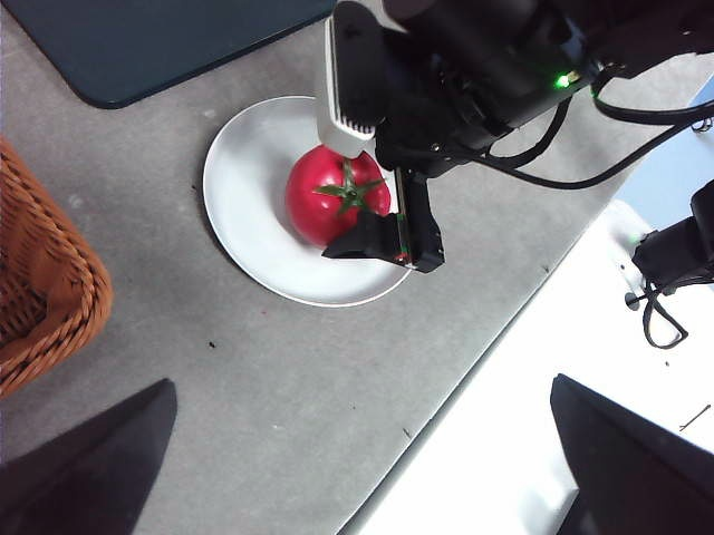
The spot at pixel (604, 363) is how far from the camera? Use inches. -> 19.0 inches
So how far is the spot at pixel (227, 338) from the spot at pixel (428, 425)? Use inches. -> 6.7 inches
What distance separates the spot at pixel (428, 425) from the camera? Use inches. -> 15.6 inches
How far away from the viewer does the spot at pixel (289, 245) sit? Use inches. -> 15.7 inches
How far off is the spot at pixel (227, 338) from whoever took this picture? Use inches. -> 14.2 inches
